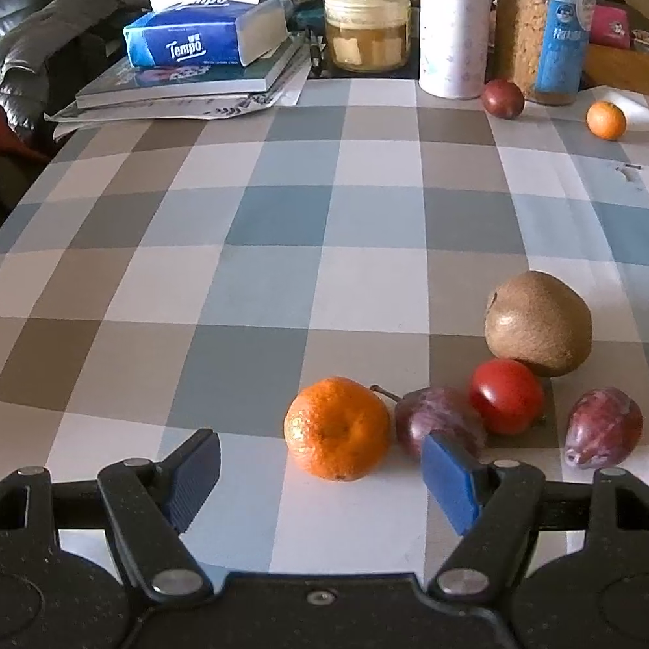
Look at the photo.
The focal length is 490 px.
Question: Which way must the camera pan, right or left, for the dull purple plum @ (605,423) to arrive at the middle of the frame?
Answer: right

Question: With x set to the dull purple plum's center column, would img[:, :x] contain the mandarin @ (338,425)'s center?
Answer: yes

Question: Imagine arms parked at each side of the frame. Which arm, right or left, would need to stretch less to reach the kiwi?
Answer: right

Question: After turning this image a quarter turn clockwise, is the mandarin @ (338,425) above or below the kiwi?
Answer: above

